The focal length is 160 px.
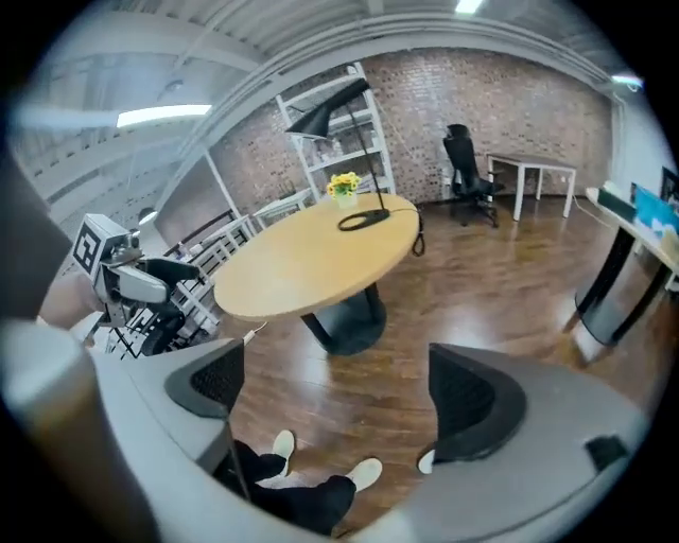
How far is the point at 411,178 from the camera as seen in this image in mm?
2262

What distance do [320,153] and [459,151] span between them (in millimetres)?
2047

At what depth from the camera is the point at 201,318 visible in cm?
194.0

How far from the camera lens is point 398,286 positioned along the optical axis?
1.330 metres

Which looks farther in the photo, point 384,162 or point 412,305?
point 384,162

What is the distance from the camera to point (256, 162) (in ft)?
8.559

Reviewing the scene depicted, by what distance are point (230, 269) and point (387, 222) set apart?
79.6 centimetres

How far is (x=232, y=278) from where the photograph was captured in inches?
25.85

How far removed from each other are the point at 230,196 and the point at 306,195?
238.9 centimetres

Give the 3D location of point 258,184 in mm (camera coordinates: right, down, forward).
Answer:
(-1656, -1776, 2890)

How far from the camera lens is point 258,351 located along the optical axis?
1.242 m

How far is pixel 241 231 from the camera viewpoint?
3.561 metres

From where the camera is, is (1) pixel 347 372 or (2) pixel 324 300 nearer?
(2) pixel 324 300

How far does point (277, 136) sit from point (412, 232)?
10.236ft

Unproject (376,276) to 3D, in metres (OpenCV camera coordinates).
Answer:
(0.097, 0.017, 0.404)

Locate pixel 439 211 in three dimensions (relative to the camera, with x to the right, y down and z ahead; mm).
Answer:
(1556, -892, 2143)

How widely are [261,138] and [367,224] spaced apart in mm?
3188

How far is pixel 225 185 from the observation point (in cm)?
301.9

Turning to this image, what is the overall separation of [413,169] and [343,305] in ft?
7.770

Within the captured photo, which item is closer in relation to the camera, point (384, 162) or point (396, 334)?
point (396, 334)

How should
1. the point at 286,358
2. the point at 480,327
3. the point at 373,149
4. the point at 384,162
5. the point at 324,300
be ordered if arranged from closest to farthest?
the point at 324,300 → the point at 480,327 → the point at 286,358 → the point at 373,149 → the point at 384,162

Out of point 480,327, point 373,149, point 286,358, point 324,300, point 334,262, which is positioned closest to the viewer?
point 324,300

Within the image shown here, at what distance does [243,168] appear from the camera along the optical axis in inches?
106.83
